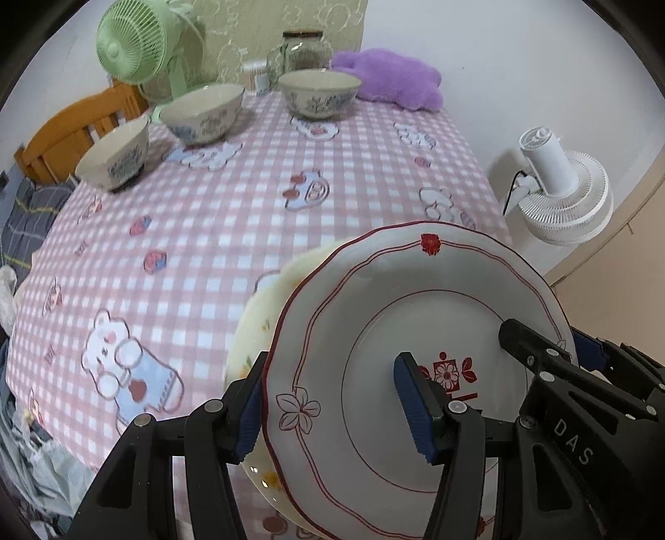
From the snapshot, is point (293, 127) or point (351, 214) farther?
point (293, 127)

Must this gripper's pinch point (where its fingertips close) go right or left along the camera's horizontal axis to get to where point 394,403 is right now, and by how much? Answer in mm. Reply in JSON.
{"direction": "right", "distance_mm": 30}

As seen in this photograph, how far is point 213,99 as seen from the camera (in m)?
0.274

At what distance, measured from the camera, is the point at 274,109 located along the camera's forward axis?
34.7 cm

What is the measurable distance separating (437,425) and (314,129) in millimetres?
376

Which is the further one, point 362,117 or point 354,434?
point 362,117

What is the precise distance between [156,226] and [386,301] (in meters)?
0.251

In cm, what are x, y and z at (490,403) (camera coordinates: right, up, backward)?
(9.0, -6.5, -11.8)

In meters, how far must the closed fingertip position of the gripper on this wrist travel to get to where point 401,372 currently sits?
0.038

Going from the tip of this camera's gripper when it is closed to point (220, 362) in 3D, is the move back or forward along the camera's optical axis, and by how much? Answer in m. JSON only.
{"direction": "forward", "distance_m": 0.042}

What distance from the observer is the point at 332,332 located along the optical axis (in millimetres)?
116

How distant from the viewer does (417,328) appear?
0.431ft

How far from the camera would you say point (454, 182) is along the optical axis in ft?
0.956

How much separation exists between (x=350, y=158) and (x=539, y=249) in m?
1.045

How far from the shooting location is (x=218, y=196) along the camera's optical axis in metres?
0.245

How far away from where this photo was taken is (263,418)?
0.287 ft

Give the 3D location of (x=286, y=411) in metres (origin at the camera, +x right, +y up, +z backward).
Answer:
(-0.019, -0.048, -0.092)

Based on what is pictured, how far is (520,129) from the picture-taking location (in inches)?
17.24

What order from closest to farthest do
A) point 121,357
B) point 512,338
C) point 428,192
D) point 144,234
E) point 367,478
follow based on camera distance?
point 367,478 < point 512,338 < point 121,357 < point 144,234 < point 428,192

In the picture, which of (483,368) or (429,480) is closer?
(429,480)

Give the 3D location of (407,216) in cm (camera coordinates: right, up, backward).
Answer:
(7.5, 7.6, -25.1)

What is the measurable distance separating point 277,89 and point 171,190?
0.331 meters

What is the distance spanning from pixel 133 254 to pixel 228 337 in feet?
0.501

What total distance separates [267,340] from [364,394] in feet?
0.207

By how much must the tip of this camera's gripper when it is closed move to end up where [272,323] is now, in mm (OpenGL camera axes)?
(-37, 15, -16)

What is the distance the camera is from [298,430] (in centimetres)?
9.1

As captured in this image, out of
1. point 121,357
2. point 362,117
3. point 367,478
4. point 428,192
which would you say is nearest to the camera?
point 367,478
